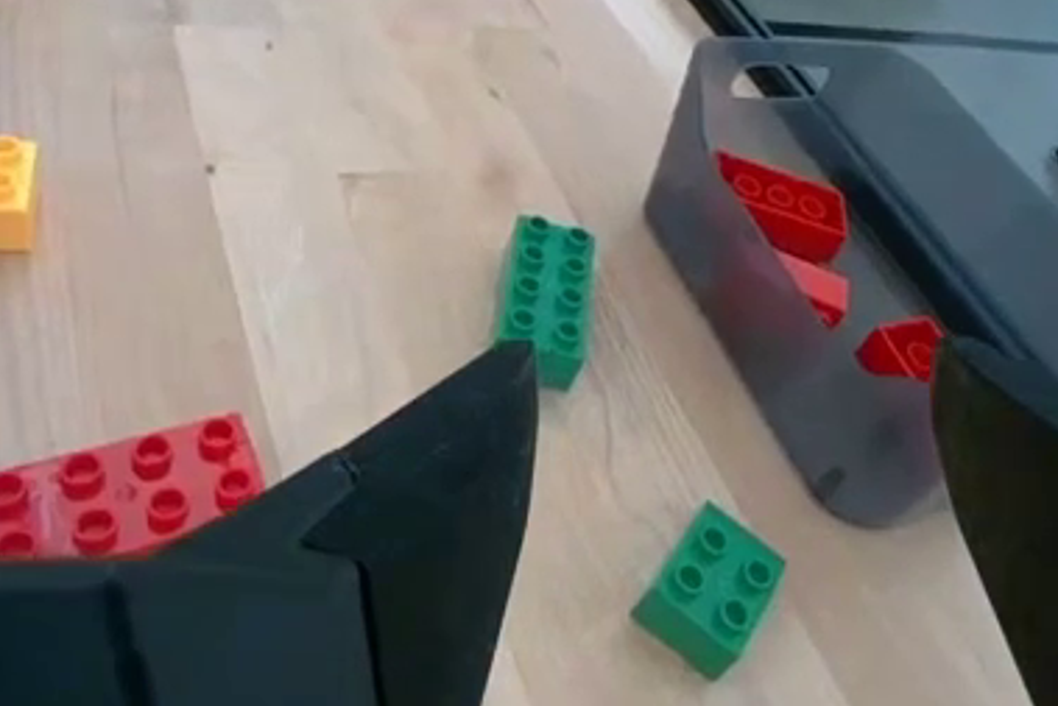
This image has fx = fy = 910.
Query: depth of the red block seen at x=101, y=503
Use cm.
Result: 22.3
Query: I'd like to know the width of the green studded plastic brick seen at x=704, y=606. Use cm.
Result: 3.1
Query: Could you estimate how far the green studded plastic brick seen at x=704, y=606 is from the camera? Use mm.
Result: 261
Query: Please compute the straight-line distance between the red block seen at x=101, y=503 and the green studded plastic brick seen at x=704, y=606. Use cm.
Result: 16.2
